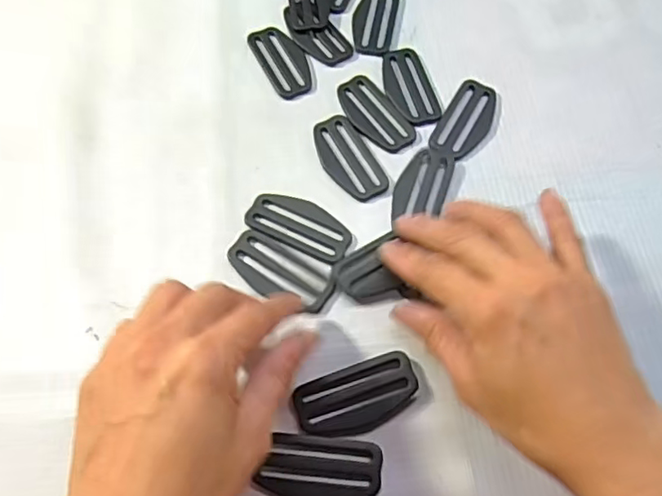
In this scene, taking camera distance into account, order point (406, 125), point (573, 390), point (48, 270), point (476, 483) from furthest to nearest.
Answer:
point (406, 125) > point (48, 270) > point (476, 483) > point (573, 390)

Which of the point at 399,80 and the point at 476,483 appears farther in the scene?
the point at 399,80

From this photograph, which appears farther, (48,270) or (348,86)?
(348,86)

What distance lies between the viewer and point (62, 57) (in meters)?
0.386

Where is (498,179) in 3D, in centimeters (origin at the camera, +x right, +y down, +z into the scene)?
(9.7, -4.0, 34.5)

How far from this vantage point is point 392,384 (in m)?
0.292

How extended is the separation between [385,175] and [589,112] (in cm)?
13.8

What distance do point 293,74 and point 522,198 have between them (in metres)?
0.163

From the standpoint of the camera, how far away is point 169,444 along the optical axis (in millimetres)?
206

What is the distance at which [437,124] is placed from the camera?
360 mm

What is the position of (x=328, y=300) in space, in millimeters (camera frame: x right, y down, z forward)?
(-1, 27, 314)

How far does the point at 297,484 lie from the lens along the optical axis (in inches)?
10.93

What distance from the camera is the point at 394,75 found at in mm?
378

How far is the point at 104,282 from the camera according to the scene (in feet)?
1.041

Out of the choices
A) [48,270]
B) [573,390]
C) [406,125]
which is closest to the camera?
[573,390]

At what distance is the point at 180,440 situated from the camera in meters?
0.206

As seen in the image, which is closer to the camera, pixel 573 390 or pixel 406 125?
pixel 573 390

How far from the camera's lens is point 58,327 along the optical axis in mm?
304

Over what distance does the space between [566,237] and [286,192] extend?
152mm

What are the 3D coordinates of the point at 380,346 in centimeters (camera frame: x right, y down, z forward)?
(2.5, 4.9, 30.1)

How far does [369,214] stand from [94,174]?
0.163 metres

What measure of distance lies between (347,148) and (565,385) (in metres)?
0.187

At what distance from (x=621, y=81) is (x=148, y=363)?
1.099 ft
